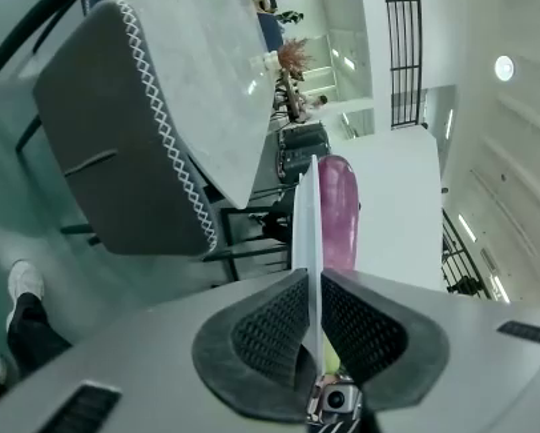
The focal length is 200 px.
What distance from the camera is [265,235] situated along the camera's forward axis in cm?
213.5

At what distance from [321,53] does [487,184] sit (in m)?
7.519

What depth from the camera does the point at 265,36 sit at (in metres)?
1.065

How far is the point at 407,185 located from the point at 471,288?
2930 mm

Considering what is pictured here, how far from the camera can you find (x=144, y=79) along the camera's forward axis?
0.434 feet

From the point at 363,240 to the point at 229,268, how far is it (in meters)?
2.094

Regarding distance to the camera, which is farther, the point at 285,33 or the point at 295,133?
the point at 285,33

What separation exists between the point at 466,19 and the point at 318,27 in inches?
193.94

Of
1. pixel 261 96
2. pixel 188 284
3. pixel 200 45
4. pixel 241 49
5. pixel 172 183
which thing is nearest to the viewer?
pixel 172 183

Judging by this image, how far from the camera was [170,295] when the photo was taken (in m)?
1.114

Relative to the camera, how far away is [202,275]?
1409 mm

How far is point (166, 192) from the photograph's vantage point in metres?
0.198

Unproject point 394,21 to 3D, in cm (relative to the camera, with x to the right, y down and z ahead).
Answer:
(233.8, -380.9, 230.0)

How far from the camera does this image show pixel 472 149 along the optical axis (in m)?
4.091

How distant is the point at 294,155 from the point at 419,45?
12.229ft

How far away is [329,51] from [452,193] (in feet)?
23.665

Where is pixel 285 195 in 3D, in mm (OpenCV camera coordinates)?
(153, -215, 2063)

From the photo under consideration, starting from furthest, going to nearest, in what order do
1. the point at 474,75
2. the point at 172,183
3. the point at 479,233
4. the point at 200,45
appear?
the point at 479,233 > the point at 474,75 > the point at 200,45 > the point at 172,183

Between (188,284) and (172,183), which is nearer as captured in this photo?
(172,183)

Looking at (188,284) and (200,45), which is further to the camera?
(188,284)

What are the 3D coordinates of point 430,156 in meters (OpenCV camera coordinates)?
(3.317, -1.133, 3.223)

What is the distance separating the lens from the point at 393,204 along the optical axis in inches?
118.44

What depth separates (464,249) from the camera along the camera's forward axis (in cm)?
330.1
